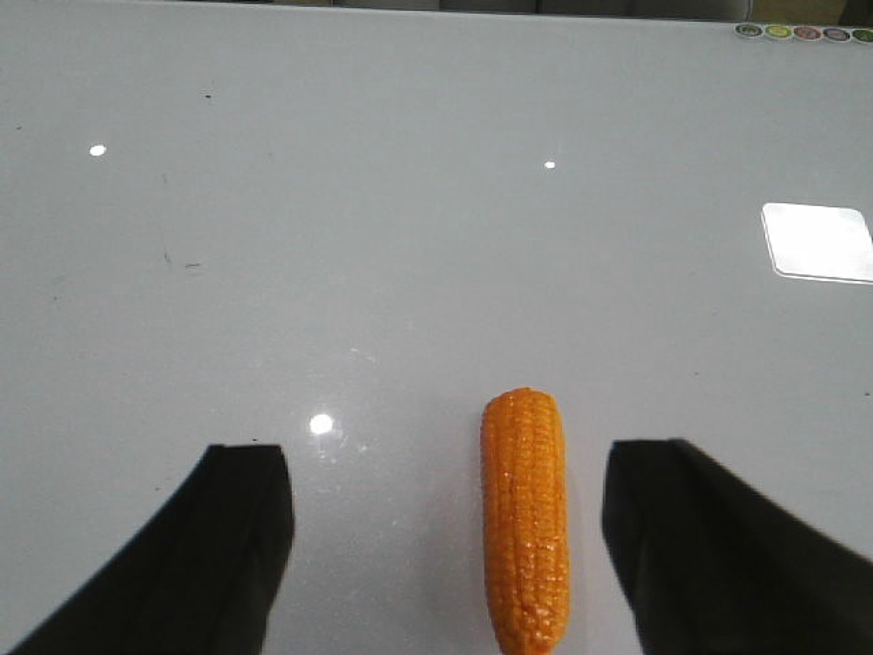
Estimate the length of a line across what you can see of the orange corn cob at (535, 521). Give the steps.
Real size: about 3.8 cm
Endpoints: (485, 523), (565, 520)
Size in the image = sqrt((565 - 485)^2 + (523 - 520)^2) = 80 px
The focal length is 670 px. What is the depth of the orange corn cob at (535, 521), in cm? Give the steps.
Distance = focal length * real size / size in the image = 670 * 3.8 / 80 = 31.8 cm
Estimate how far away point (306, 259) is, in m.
0.488
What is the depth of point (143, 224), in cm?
51.3
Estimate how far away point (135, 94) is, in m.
0.628
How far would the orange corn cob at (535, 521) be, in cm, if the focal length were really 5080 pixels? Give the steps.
Distance = focal length * real size / size in the image = 5080 * 3.8 / 80 = 241.3 cm
